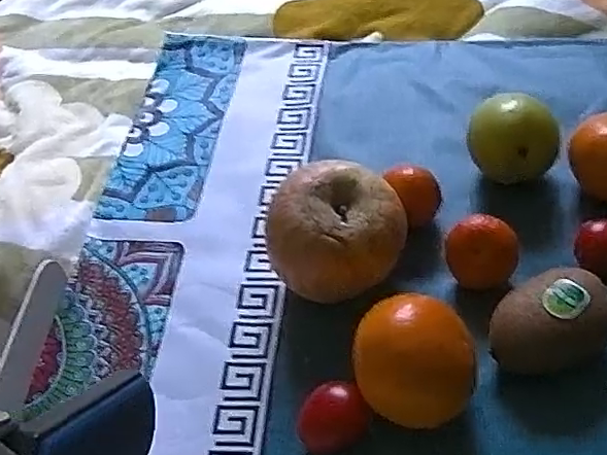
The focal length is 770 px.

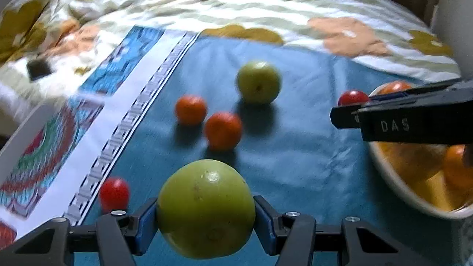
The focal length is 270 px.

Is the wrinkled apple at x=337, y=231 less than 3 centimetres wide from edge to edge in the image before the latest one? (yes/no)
No.
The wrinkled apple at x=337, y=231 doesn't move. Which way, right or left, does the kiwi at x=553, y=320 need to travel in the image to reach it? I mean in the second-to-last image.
Left.
